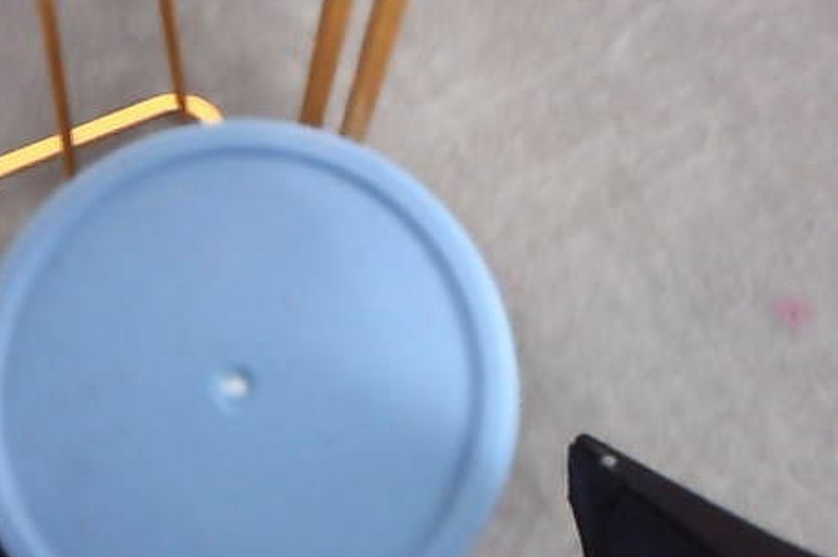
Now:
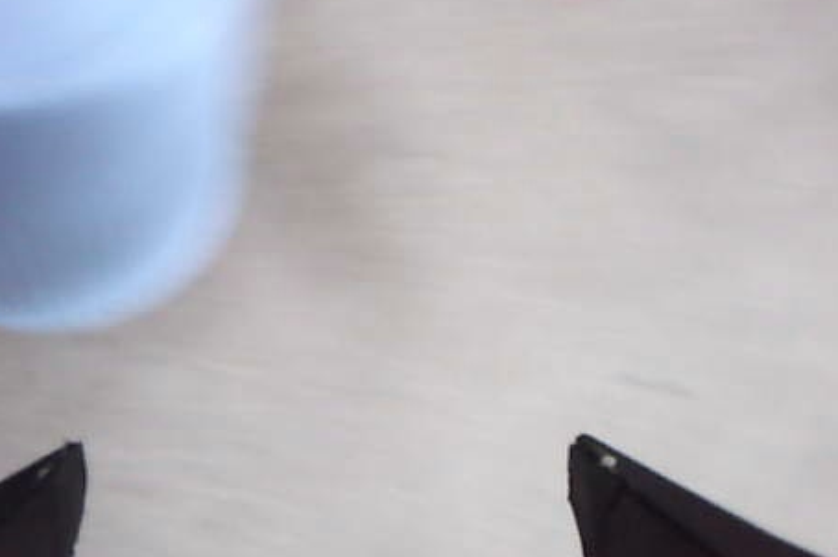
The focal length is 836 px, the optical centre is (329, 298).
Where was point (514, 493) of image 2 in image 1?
out of view
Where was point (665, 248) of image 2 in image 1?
out of view
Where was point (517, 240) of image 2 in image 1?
out of view
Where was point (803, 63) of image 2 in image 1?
out of view
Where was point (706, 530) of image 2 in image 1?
on the gripper
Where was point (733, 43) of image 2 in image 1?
out of view
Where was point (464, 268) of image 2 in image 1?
out of view
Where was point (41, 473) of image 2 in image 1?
on the gripper
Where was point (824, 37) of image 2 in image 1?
out of view
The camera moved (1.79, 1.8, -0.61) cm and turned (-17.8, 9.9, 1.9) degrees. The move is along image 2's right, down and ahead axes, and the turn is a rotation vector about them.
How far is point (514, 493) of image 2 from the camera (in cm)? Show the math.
Same point in image 1: out of view, so can't triangulate
Depth by eye ≈ 25.9 cm
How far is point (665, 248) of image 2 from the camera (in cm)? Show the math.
Same point in image 1: out of view, so can't triangulate
Depth by eye ≈ 27.7 cm
